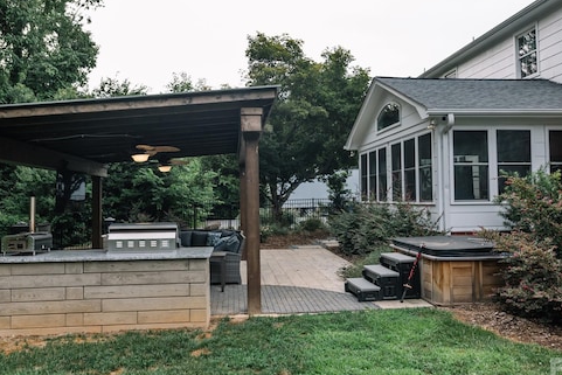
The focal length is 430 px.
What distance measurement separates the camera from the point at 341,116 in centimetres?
1534

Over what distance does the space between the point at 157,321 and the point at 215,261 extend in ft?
6.67

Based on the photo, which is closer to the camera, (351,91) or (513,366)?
(513,366)

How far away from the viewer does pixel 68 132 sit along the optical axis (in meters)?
6.14

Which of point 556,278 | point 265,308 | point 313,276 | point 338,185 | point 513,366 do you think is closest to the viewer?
point 513,366

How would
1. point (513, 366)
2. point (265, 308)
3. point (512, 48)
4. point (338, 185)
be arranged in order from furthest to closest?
point (338, 185)
point (512, 48)
point (265, 308)
point (513, 366)

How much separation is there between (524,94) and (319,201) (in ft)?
38.1

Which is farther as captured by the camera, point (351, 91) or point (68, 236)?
point (351, 91)

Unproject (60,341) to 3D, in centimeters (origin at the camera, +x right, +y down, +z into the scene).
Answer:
(-223, 156, 445)

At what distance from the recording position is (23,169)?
11.1m

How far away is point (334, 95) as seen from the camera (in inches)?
592

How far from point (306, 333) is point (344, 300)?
1.54 m

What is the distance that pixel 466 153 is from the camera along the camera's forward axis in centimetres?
797

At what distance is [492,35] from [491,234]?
820 centimetres

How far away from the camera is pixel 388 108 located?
34.8ft

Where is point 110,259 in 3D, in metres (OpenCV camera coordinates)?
(-1.84, 0.78, 4.72)

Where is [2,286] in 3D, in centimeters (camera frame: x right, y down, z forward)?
(-299, 107, 475)

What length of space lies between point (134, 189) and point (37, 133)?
6.82 m

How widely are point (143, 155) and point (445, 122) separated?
5.52 meters

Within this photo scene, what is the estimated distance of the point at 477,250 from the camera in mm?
5430

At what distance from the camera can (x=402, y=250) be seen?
670 cm

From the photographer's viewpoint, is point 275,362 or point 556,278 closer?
point 275,362

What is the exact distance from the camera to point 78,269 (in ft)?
15.7
